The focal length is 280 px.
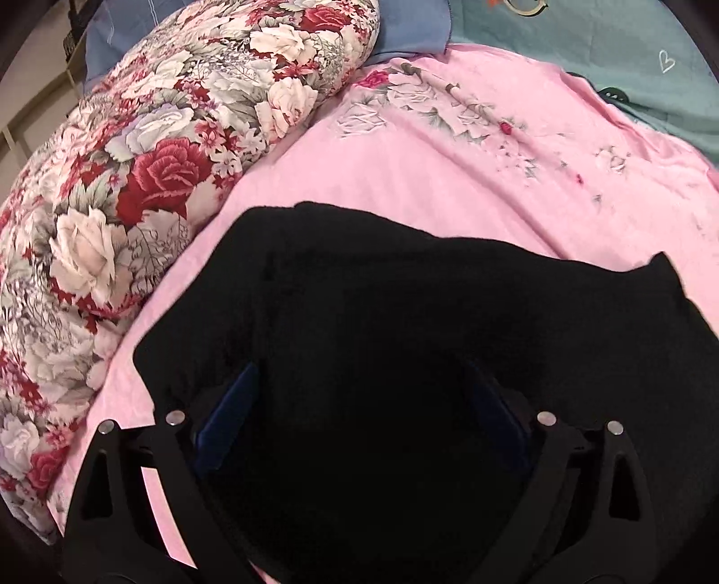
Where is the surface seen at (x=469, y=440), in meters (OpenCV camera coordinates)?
(0.042, 0.059, 0.088)

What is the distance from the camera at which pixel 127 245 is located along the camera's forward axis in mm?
140

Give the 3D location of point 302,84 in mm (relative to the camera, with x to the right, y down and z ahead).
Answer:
(-58, -206, 224)

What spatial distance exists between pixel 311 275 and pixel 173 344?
7.7 cm

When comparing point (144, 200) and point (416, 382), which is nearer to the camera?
point (416, 382)

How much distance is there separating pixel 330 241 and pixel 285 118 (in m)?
0.179

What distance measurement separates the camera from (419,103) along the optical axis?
256 millimetres

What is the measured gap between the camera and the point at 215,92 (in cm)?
16.6

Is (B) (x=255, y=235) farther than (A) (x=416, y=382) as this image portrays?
Yes

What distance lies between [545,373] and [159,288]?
0.248 m

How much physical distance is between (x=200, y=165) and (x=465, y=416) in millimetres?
230

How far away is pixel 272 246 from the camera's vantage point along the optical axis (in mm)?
133

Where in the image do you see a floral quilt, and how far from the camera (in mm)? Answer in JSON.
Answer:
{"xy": [148, 157], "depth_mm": 138}

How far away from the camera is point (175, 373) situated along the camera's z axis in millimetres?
101

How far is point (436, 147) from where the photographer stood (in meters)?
0.213

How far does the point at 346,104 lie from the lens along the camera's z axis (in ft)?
0.885

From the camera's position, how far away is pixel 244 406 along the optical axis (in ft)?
0.293

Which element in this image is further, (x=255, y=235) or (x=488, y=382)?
(x=255, y=235)
